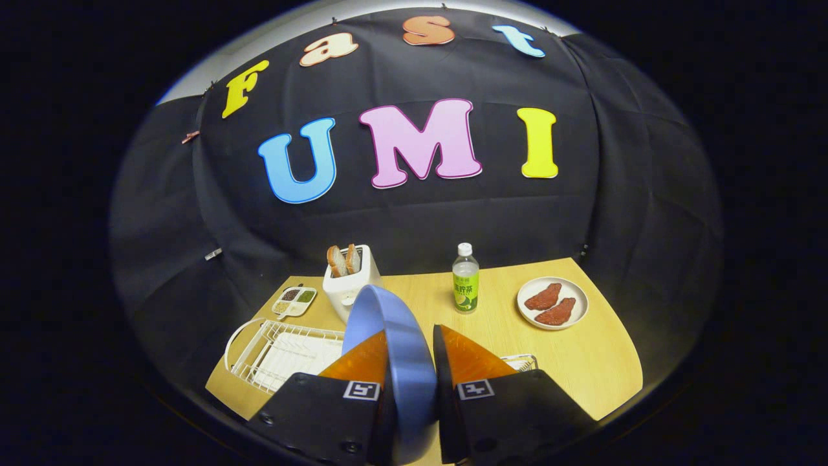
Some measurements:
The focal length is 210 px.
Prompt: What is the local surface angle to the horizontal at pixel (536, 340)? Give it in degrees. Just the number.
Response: 0

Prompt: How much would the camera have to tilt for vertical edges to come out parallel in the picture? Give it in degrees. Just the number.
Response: 25

